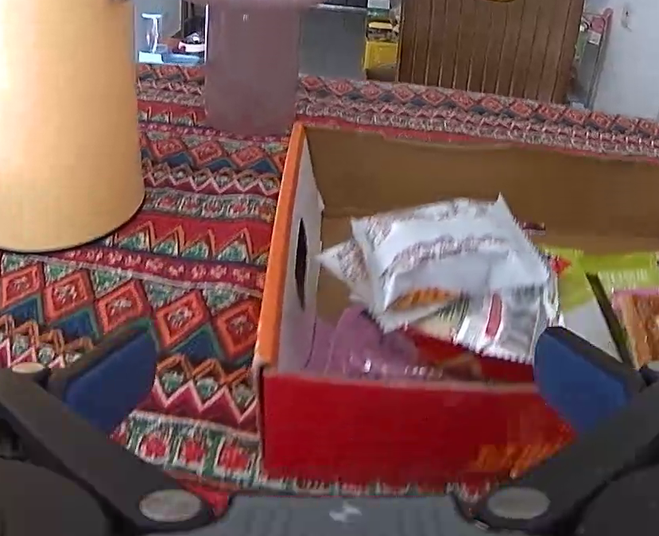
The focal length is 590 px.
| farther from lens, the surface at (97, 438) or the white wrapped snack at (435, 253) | The white wrapped snack at (435, 253) |
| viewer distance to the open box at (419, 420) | 21.7 centimetres |
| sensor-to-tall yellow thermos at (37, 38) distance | 28.6 centimetres |
